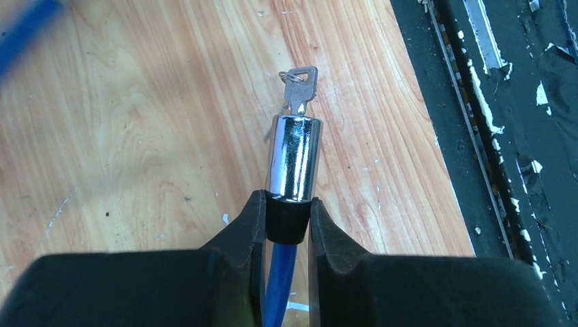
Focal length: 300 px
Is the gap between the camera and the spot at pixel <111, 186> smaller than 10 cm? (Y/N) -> N
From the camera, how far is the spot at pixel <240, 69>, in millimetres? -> 179 mm
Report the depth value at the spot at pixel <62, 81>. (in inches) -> 7.0 in
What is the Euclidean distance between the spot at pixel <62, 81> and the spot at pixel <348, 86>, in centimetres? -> 17.6 cm
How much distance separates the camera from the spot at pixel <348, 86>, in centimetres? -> 17.9 cm
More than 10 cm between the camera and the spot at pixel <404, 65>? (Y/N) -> Y
